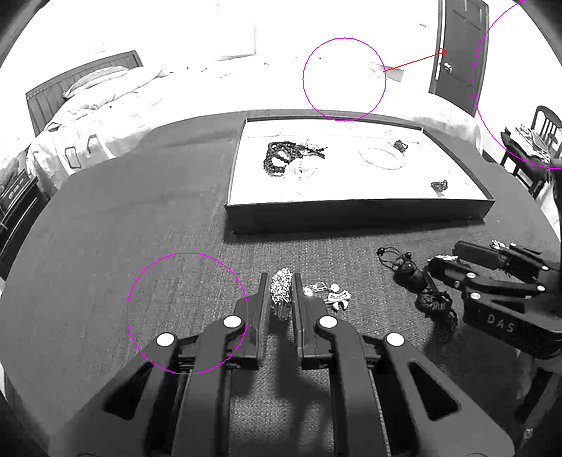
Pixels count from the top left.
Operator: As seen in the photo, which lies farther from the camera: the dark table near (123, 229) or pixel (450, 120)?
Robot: Pixel (450, 120)
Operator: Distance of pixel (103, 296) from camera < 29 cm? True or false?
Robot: True
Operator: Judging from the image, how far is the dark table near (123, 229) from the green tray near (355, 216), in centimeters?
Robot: 24.4 cm
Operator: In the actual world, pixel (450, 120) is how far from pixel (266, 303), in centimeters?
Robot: 74.8 cm
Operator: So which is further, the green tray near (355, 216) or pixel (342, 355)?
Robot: The green tray near (355, 216)
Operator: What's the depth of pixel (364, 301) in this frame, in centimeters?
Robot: 14.6 cm
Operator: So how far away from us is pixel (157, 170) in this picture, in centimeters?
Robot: 27.8 cm
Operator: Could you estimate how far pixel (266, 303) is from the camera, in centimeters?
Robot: 9.0 cm
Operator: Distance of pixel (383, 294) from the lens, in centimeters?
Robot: 14.9 cm
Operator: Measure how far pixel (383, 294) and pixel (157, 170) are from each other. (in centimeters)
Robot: 32.4 cm
